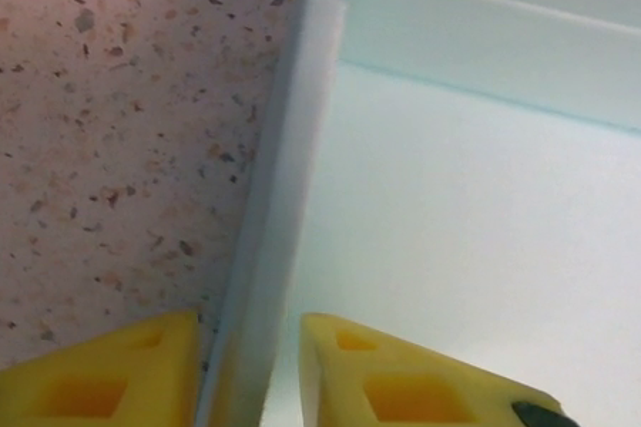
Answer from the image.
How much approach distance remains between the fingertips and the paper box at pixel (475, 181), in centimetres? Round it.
~3 cm
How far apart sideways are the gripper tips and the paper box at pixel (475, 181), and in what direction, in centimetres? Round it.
5 cm right
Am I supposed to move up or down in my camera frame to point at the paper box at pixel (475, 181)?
up
